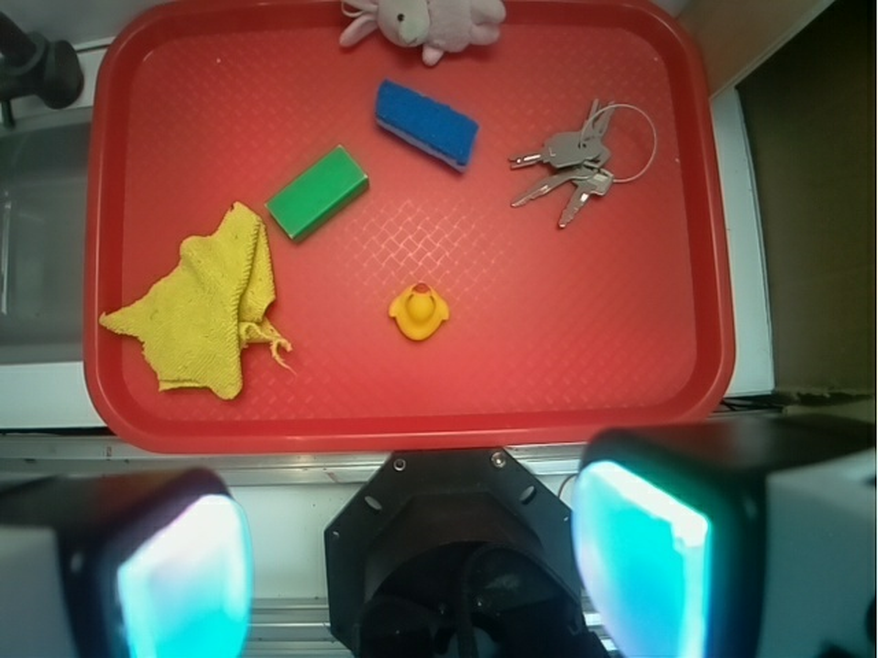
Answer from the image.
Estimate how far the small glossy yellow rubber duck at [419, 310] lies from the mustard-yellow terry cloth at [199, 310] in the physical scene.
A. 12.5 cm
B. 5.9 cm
A. 12.5 cm
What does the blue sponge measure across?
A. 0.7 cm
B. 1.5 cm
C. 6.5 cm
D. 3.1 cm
D. 3.1 cm
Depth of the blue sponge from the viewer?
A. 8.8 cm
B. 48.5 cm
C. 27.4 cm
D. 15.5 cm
C. 27.4 cm
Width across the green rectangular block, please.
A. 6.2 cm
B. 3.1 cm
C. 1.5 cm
B. 3.1 cm
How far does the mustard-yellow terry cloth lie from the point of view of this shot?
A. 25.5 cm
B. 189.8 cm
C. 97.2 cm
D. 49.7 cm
A. 25.5 cm
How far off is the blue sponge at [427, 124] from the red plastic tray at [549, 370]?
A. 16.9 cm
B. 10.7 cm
A. 16.9 cm
